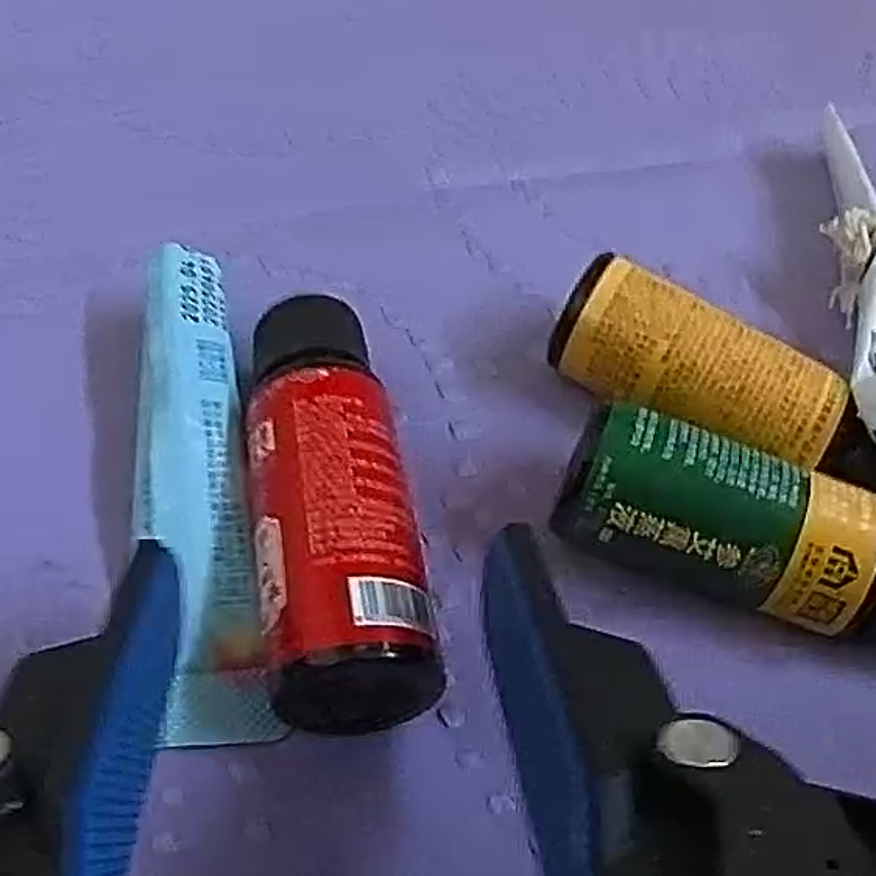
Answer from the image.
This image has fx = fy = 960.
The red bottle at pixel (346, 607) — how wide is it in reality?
About 2.2 centimetres across.

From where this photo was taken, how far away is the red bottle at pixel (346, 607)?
I'd say 11.5 centimetres.

